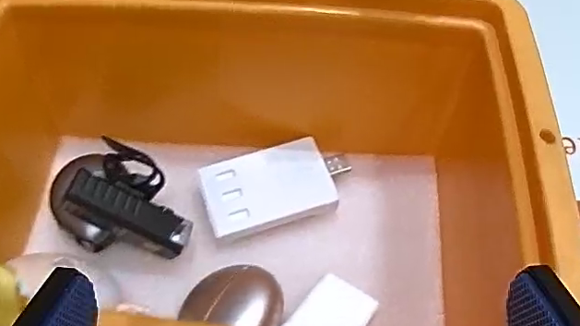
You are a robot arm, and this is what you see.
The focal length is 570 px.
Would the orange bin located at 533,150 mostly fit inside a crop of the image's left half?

no

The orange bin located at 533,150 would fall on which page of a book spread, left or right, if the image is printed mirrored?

left

